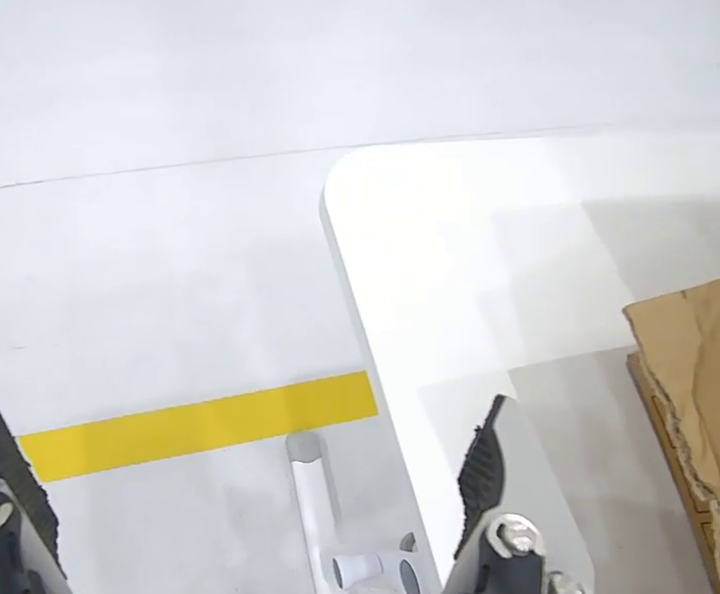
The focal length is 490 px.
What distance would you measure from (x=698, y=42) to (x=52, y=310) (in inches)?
93.54

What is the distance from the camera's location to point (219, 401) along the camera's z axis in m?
0.92

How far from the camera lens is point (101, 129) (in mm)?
1169

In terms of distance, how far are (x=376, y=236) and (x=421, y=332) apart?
0.07m

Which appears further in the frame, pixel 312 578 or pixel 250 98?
pixel 250 98

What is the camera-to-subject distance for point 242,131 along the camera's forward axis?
128.3 cm

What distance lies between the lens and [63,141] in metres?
1.12

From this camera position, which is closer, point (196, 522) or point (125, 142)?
point (196, 522)

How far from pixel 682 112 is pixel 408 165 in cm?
182.5

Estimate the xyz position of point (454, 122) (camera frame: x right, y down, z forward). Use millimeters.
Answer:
(247, -471, 1504)

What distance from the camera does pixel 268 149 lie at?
1.28m

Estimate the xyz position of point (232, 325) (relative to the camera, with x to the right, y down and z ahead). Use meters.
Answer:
(-0.263, 0.057, 1.008)

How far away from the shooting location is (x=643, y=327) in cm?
21.9

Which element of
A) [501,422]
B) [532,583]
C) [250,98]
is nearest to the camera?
[532,583]

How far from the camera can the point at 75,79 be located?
1.23 metres

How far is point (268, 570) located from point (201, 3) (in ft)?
5.07

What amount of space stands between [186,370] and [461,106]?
1095 mm

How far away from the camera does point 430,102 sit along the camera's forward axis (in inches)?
59.87

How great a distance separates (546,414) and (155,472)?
73.5 centimetres

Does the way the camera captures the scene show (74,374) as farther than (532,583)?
Yes

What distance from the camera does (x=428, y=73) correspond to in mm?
1582

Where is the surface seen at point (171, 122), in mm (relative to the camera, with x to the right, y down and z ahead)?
(-472, -446, 1238)

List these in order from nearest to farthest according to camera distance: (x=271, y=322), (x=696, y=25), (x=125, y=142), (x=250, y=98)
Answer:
(x=271, y=322) → (x=125, y=142) → (x=250, y=98) → (x=696, y=25)
